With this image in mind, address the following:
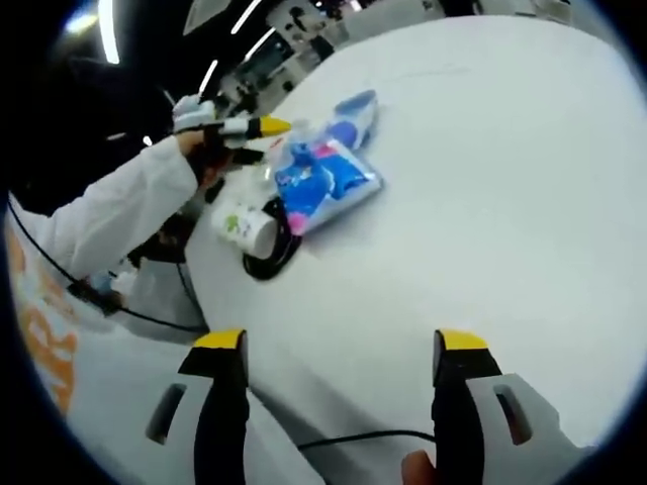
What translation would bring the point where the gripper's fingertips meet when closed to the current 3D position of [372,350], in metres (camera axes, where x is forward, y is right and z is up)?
(0.021, 0.017, -0.033)

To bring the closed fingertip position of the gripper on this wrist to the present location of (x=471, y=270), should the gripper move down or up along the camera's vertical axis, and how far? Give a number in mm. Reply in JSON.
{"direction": "up", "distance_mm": 31}

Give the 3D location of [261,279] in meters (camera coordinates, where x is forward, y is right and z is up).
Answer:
(0.261, -0.096, -0.055)

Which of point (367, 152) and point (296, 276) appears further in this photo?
point (367, 152)

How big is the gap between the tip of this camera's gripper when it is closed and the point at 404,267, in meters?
0.066

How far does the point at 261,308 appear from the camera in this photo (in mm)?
244

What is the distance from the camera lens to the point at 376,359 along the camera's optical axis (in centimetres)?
14.3

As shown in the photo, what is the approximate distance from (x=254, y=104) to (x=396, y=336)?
4.910 m

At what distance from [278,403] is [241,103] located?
497.5cm

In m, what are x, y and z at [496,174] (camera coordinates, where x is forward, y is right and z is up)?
(0.145, 0.143, 0.055)

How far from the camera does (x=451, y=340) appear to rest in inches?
3.04

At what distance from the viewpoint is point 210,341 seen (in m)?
0.083

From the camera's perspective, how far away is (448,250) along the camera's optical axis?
14.9 cm

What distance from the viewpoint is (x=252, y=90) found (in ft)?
11.452

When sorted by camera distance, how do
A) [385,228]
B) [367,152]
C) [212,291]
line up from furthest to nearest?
[212,291]
[367,152]
[385,228]

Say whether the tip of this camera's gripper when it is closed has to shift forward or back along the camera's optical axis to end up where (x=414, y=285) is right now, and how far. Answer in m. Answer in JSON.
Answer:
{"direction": "forward", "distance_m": 0.026}

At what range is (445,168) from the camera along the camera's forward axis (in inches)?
7.12

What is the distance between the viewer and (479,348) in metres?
0.067

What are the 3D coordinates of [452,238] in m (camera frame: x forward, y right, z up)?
(0.151, 0.092, -0.002)

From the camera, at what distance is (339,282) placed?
0.196 m

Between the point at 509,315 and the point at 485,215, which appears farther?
the point at 485,215

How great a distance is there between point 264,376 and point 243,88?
495.7cm

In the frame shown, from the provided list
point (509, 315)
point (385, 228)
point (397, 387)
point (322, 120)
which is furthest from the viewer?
point (322, 120)

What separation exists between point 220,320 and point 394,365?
0.281m

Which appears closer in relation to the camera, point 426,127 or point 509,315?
point 509,315

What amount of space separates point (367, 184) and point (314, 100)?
44.5 cm

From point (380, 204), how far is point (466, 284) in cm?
11.4
